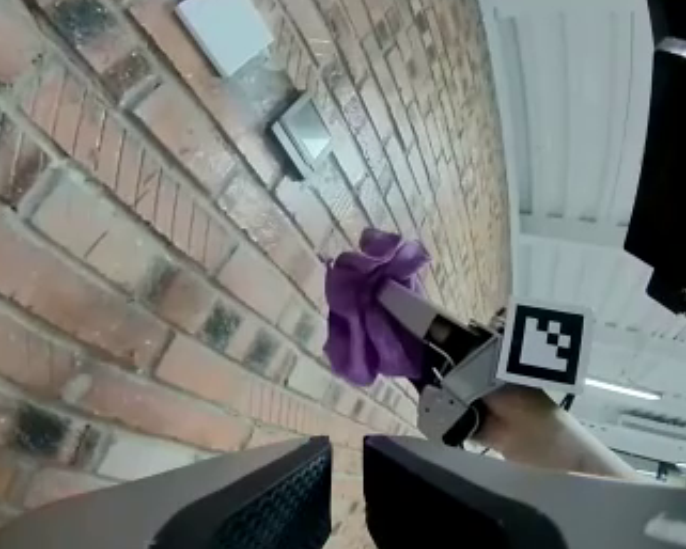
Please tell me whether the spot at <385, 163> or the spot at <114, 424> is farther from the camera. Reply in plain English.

The spot at <385, 163> is further away.

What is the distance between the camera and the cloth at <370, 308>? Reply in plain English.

It's roughly 31.5 centimetres from the lens.

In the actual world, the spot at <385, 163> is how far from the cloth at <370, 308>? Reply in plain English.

My estimate is 35.1 centimetres.

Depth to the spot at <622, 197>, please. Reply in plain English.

About 156.7 centimetres from the camera.

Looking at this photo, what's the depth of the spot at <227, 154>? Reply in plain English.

32.0 centimetres.

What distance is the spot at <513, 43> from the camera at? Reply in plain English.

Approximately 123.5 centimetres.

